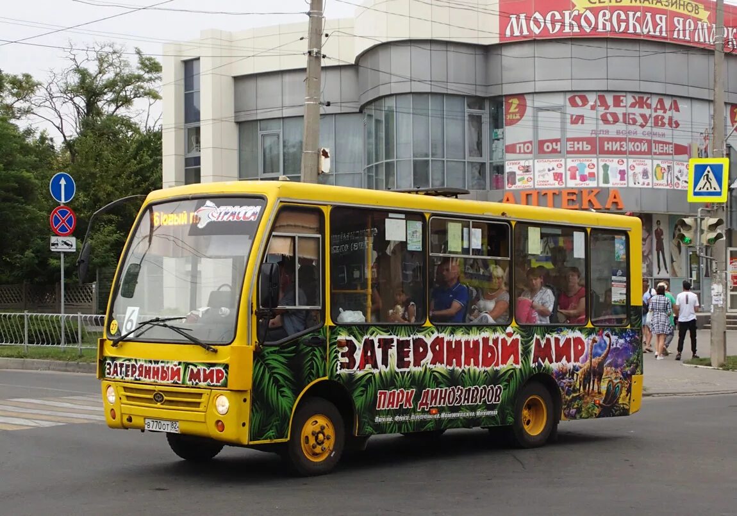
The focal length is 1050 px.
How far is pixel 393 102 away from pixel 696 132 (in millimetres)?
12209

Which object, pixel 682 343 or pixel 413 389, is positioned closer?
pixel 413 389

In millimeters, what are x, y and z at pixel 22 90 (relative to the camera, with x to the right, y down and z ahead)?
(-21713, -10504, 66000)

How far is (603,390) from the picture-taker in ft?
41.7

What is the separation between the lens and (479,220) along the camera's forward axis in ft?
36.8

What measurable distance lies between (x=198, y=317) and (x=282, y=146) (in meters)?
36.2

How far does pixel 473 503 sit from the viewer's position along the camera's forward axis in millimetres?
8266

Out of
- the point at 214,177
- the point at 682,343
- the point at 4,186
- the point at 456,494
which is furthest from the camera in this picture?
the point at 214,177

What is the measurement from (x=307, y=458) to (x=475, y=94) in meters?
32.4

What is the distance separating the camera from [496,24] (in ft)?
132

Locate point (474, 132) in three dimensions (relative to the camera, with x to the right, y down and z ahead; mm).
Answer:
(4097, -4852, 40594)

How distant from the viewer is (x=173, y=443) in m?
10.2

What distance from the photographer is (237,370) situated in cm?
871

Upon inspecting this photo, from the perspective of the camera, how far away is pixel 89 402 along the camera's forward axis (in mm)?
15703

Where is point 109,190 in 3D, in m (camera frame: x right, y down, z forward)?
(-13.07, -3.39, 53.00)

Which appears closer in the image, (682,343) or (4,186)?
(682,343)

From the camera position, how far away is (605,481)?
9555 mm

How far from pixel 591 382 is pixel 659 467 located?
220cm

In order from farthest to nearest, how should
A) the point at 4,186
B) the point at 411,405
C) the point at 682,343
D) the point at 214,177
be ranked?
1. the point at 214,177
2. the point at 4,186
3. the point at 682,343
4. the point at 411,405

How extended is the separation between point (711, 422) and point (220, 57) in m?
34.8

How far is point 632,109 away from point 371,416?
32.8 metres

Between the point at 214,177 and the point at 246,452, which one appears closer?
the point at 246,452

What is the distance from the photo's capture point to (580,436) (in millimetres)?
13281
